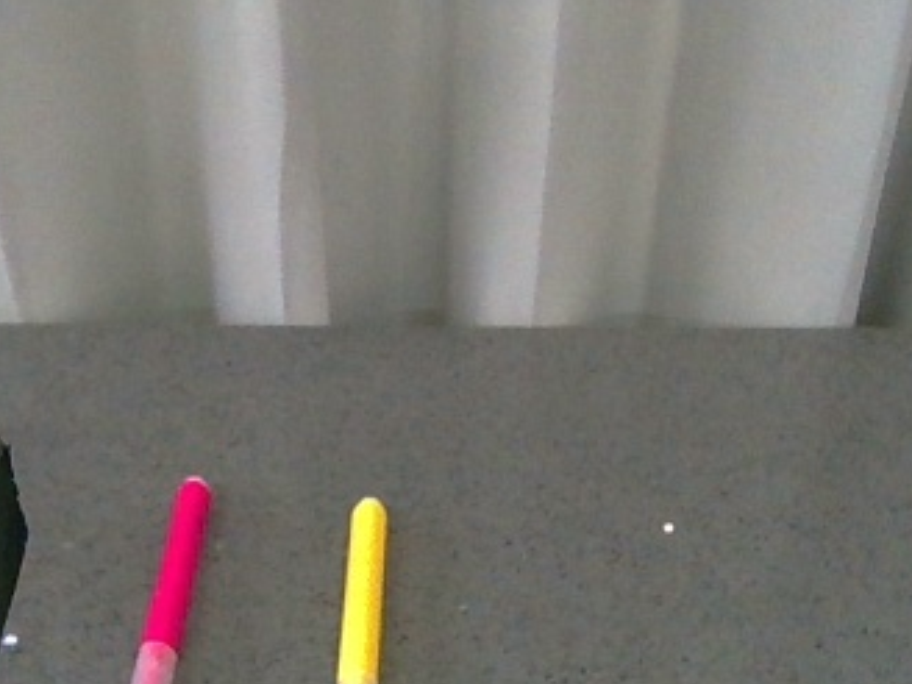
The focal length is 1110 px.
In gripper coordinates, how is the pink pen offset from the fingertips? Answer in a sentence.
The move is 9 cm left, 29 cm down and 23 cm forward.
